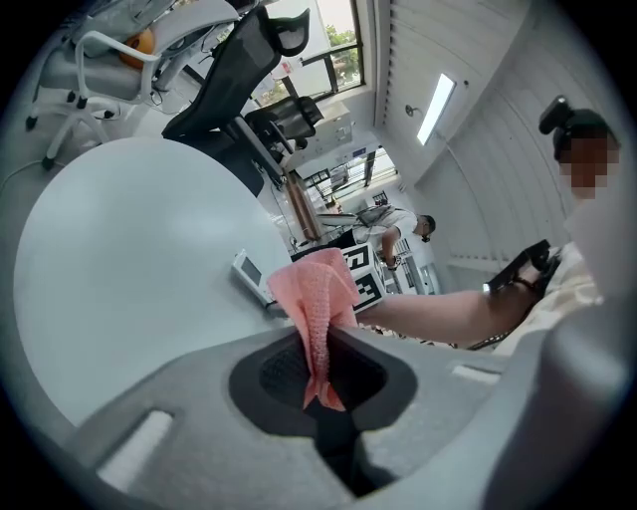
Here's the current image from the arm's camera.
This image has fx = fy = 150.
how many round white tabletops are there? just one
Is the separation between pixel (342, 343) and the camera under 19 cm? Yes
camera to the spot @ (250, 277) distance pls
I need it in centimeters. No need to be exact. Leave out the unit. 23
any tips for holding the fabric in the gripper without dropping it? Keep a steady, gentle grip on the bunched part so it doesn't slip out.
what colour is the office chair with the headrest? black
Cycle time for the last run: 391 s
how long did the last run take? The last run took 391 s.
